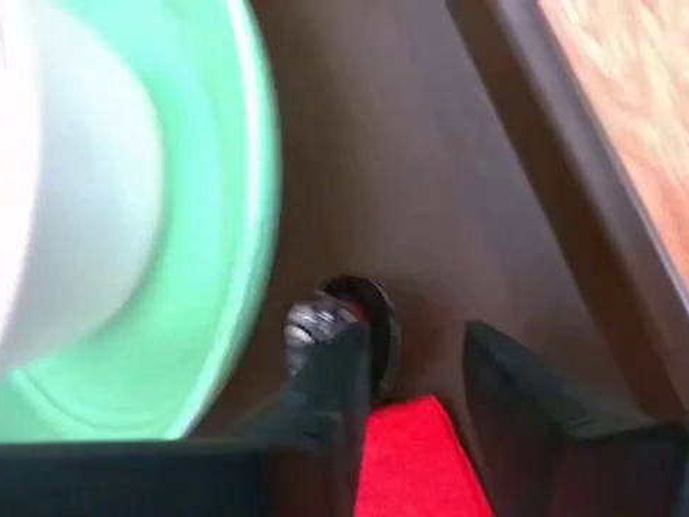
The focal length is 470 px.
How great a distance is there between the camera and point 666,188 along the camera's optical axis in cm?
11.6

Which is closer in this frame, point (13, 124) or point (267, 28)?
point (267, 28)

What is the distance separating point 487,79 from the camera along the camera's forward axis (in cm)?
13.6

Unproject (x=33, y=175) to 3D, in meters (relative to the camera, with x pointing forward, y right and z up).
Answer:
(0.134, -0.086, 0.023)

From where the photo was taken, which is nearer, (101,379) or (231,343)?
(231,343)

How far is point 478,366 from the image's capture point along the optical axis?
0.085m

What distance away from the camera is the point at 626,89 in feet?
0.396

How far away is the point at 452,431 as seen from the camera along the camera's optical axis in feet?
0.456

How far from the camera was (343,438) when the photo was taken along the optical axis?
0.065m

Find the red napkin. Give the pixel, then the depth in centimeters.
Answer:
(404, 467), 14.2 centimeters

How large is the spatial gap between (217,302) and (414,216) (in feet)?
0.299

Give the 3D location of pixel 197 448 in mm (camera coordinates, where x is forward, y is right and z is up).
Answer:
(36, -11, -14)

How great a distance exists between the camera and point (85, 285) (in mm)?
168

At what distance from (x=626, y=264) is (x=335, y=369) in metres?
0.087

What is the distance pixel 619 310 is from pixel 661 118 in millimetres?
51

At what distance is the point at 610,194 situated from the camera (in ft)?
0.381

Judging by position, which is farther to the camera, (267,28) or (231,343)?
(267,28)

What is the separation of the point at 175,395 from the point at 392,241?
0.391ft
